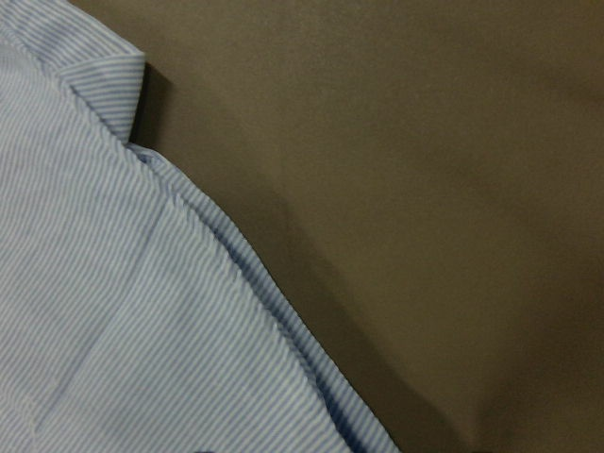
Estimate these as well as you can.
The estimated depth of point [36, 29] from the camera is 7.2 inches.
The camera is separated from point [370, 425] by 5.6 inches.
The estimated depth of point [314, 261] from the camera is 6.1 inches.
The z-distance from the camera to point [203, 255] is 5.9 inches.
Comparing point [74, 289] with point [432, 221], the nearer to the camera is point [432, 221].
